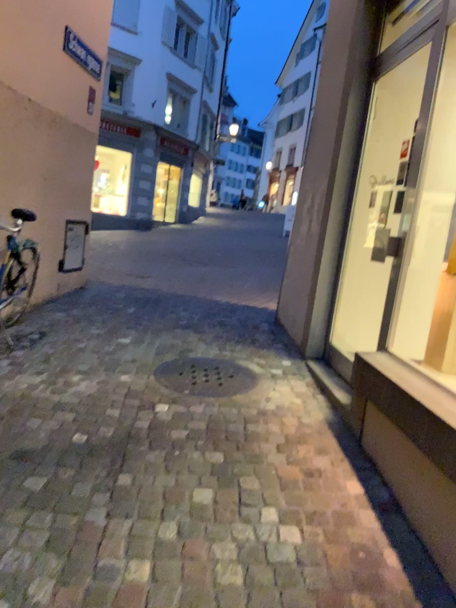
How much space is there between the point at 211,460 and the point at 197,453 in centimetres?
10

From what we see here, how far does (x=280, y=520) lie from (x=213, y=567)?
0.38 m

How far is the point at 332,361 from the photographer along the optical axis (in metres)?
3.89

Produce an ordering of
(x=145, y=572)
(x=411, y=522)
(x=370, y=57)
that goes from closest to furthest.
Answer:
(x=145, y=572) → (x=411, y=522) → (x=370, y=57)

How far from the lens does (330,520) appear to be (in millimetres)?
2064

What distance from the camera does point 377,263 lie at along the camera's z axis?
3861 millimetres

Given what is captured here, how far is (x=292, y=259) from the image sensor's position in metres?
4.66

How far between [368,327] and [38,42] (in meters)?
3.45

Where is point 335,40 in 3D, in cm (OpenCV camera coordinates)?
(80, -192, 379)

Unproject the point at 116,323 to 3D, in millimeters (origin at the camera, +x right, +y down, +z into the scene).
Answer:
(-977, 227, 4480)

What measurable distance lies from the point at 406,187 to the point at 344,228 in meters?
1.02

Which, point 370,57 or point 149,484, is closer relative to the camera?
point 149,484

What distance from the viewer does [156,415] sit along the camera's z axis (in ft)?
9.45

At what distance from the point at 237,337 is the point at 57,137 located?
246 centimetres

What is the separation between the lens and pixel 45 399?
9.51ft

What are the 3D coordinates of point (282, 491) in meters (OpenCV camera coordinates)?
(0.24, 0.85, 2.23)

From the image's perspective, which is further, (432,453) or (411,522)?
(411,522)

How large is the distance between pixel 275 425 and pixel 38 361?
1.66 metres

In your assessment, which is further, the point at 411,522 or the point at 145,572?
the point at 411,522

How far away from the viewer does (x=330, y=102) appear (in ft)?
12.8

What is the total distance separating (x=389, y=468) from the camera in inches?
88.8

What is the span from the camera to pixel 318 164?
4219 millimetres

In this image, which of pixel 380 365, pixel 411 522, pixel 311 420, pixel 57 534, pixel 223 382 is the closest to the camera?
pixel 57 534
